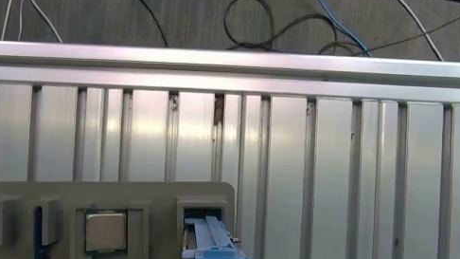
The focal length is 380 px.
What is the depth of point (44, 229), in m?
0.29
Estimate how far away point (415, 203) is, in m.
0.32
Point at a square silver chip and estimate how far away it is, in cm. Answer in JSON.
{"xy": [106, 231], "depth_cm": 30.5}
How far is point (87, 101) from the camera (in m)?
0.33
